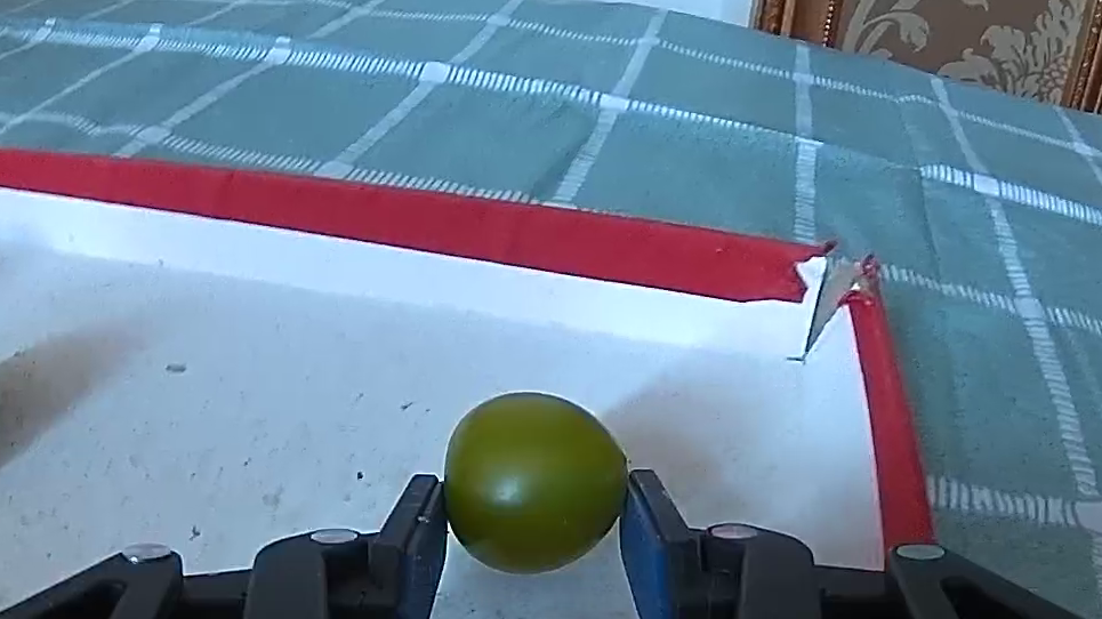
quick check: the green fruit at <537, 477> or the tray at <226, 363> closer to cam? It looks like the green fruit is nearer.
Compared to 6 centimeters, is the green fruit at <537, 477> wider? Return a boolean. false
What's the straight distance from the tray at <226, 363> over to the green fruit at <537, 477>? Roughly 12.1 centimeters.
